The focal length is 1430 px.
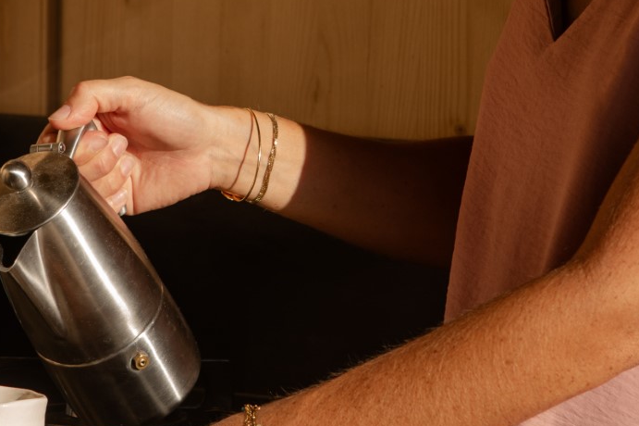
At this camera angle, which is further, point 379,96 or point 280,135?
point 379,96

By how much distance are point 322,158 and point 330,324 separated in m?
0.33

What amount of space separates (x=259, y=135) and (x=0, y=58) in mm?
631

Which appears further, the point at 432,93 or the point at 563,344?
the point at 432,93

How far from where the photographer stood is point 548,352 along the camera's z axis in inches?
34.5

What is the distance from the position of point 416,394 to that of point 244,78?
87cm

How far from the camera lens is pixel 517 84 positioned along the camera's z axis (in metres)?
1.08

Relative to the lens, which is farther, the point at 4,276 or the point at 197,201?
the point at 197,201

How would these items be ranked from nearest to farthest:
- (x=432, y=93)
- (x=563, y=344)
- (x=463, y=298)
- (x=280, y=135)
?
(x=563, y=344) < (x=463, y=298) < (x=280, y=135) < (x=432, y=93)

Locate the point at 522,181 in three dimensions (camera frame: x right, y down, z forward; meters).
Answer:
(0.15, -0.02, 1.06)

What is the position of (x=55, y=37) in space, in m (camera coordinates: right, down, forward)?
(-0.34, -0.23, 1.82)

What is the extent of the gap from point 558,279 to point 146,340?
1.58 ft

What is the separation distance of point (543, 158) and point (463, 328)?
194 mm

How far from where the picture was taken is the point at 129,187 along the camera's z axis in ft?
4.32

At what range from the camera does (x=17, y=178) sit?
1.15 metres

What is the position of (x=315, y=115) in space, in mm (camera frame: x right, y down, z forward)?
(-4, -116, 1687)

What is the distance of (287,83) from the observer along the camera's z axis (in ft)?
5.56

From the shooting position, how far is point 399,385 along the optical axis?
91 cm

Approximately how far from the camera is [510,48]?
1.10 m

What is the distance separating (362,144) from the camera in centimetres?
136

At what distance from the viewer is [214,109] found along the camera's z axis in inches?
52.5

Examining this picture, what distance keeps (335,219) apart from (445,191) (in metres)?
0.11

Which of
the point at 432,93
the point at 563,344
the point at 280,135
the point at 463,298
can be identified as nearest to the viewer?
the point at 563,344
